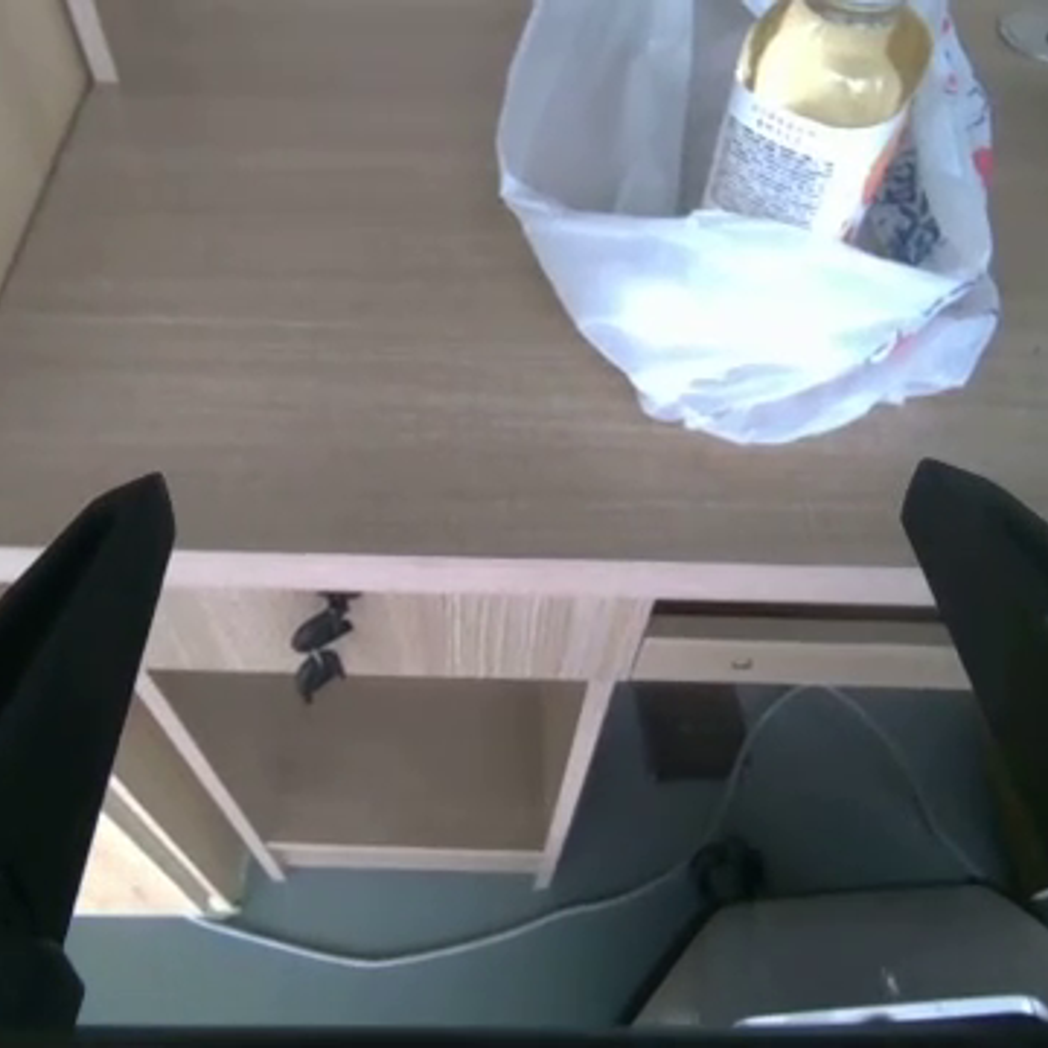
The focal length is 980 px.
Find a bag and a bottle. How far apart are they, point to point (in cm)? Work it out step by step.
Bag: at (767, 324), depth ≈ 38.9 cm
Bottle: at (836, 53), depth ≈ 33.9 cm
Difference in the image plane ≈ 8.5 cm
Depth difference = 38.9 − 33.9 = 5.0 cm
Distance = √(difference in the image plane² + depth difference²) = √(8.5² + 5.0²) = 9.9 cm
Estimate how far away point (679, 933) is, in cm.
101.3
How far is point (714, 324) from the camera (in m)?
0.393
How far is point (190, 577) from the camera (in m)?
0.413
